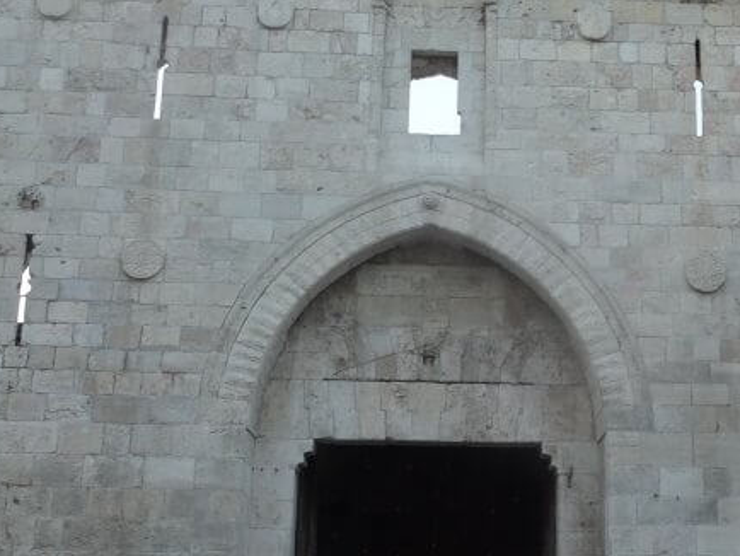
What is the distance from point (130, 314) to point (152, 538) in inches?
90.5

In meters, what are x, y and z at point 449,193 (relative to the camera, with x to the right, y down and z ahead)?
(0.86, -0.91, 13.88)

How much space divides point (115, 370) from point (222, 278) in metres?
1.42

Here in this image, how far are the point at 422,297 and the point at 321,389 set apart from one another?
4.93ft

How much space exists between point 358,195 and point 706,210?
377cm

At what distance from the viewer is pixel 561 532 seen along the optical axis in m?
13.5

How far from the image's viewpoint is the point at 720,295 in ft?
43.8

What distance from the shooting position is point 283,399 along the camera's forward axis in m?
14.0

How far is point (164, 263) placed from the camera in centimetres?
1371

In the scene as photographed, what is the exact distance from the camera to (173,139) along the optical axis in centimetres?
1417

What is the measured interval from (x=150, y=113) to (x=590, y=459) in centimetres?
602

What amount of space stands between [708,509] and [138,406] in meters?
5.85

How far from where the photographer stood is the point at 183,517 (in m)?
13.0

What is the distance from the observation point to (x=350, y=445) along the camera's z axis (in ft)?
48.0

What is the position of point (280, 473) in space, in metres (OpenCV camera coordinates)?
(-0.93, 2.07, 13.78)

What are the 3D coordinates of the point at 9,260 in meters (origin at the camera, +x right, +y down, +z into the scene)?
(-3.65, -0.17, 13.74)

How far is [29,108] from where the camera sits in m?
14.3

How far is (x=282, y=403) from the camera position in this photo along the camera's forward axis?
1404cm
